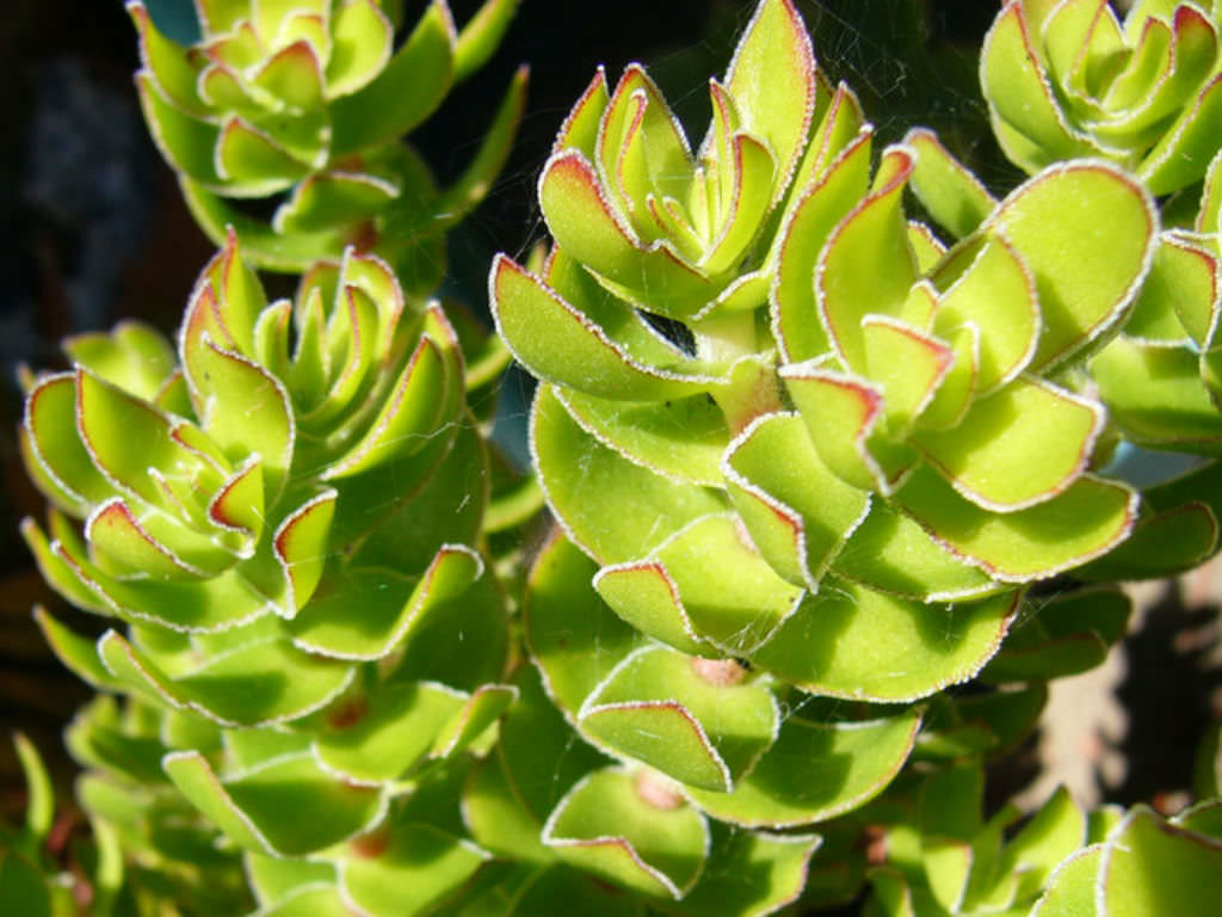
Query: Before the grasp: does the rosette of leaves at (969, 359) fit within a 2 centimetres grip aperture? (Y/N)
Result: N
Query: The green succulent leaf at (882, 644) — depth?
Result: about 19 centimetres
